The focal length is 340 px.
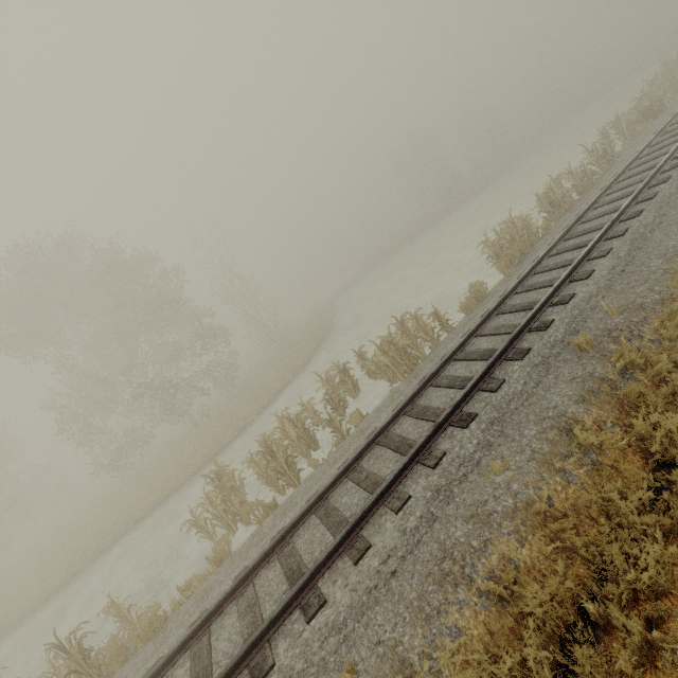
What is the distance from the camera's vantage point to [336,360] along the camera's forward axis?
19.7m

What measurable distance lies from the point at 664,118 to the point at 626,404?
1937 cm

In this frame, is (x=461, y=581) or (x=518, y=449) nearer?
(x=461, y=581)

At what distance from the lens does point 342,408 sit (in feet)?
39.8

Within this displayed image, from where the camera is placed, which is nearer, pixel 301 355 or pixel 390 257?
pixel 301 355

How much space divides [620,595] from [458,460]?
2.52 metres

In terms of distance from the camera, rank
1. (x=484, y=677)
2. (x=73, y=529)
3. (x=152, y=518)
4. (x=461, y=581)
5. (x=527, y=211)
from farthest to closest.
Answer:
(x=73, y=529) > (x=527, y=211) > (x=152, y=518) > (x=461, y=581) > (x=484, y=677)

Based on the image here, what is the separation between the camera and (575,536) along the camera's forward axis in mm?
4109

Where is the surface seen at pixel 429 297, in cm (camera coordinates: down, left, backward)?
(-232, -503, -1881)

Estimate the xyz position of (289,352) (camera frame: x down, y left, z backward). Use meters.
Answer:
(1.18, 4.38, -30.11)

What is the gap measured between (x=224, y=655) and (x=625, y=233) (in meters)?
12.5

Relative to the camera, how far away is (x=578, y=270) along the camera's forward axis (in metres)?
8.61

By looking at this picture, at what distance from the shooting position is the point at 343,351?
806 inches

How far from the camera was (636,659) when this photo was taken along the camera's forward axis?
308cm

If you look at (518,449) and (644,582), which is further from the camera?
(518,449)

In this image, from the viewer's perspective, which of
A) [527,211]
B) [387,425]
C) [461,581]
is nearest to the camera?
[461,581]

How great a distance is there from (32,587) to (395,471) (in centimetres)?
2364

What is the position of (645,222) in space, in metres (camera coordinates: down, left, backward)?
(-2.93, -7.75, -8.56)

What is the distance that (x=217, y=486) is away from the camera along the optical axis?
10.7 m

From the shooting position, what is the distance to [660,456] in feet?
14.1

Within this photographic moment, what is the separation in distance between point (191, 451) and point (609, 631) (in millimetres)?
21337

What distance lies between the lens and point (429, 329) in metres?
11.5
